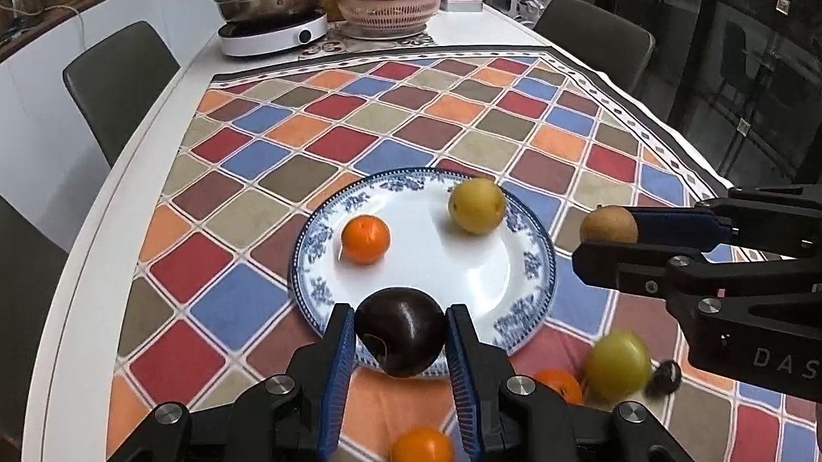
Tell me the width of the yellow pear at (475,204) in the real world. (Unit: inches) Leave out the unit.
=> 2.0
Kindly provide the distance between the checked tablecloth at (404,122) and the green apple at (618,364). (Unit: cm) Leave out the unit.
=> 38.3
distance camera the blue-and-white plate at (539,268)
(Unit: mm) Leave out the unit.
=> 294
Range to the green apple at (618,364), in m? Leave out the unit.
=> 0.200
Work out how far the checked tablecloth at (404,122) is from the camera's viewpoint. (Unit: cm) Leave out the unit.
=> 48.3
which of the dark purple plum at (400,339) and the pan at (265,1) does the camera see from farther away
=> pan
